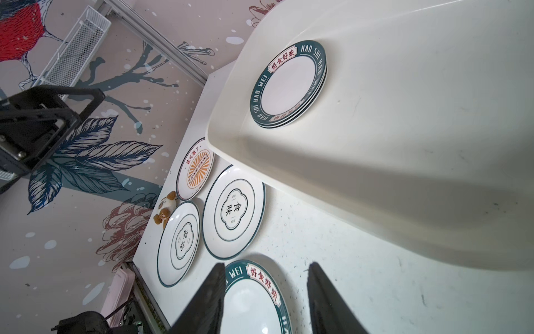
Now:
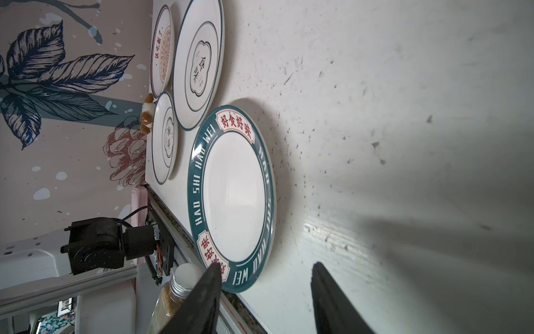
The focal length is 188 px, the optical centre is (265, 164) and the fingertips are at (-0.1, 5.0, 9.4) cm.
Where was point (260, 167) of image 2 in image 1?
[281, 331]
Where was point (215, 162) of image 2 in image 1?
[234, 296]
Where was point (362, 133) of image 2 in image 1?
out of view
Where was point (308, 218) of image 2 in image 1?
out of view
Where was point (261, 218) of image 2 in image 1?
out of view
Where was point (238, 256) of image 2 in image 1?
out of view
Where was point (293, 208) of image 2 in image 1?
out of view
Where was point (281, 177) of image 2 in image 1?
out of view
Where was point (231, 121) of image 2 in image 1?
[260, 276]
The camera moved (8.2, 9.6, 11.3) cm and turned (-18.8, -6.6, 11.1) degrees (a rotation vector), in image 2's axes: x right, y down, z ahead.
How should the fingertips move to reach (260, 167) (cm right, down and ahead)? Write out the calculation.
In image 1: (281, 331)
Lens distortion: small, but non-square pixels can throw off triangulation
Depth ≈ 16.7 cm
Right of the camera = (x − centre x) × depth ÷ focal length = (260 − 265) × 16.7 ÷ 188 = -0.4 cm
Down from the camera = (y − centre y) × depth ÷ focal length = (167 − 164) × 16.7 ÷ 188 = 0.3 cm
From the fingertips = (right, down, depth) − fingertips = (-0.4, 0.3, 16.7) − (-0.1, 5.0, 9.4) = (-0.3, -4.7, 7.3) cm
Between the fingers? no
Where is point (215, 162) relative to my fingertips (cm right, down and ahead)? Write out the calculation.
In image 1: (234, 296)
Lens distortion: small
Without the rotation = (234, 296) rotated by (18.8, 6.6, -11.1) degrees = (275, 220)
Shift in x = 275 − 215 = 60 px
Pixels from centre = 275 − 265 = 10 px
Depth = (focal length × move right − pixels from centre × move ahead) ÷ shift = (188 × 8.2 − 10 × 11.3) ÷ 60 = (1541.6 − 113) ÷ 60 = 1428.6 ÷ 60 = 23.8 cm
Right of the camera ≈ -6.4 cm
Down from the camera ≈ -0.1 cm
From the fingertips = (right, down, depth) − fingertips = (-6.4, -0.1, 23.8) − (-0.1, 5.0, 9.4) = (-6.3, -5.1, 14.4) cm
Between the fingers? no
